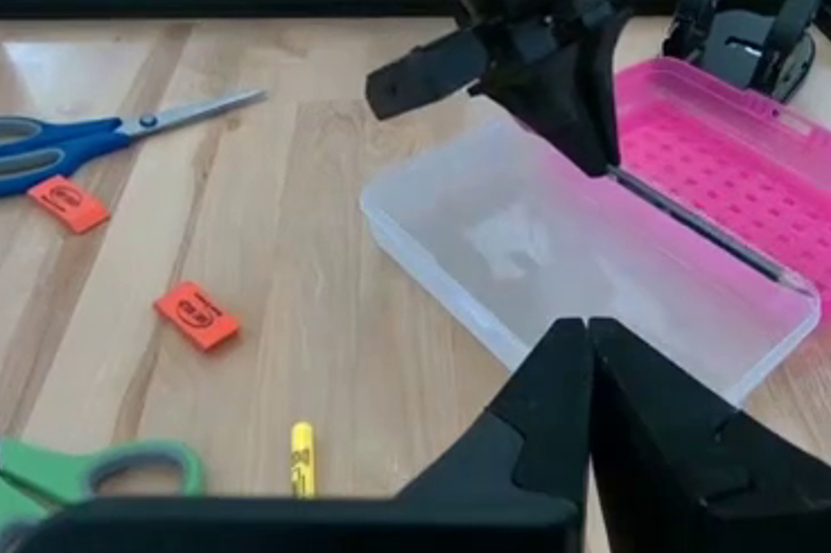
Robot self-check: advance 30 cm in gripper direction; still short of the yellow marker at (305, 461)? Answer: No
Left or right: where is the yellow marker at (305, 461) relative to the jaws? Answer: Left
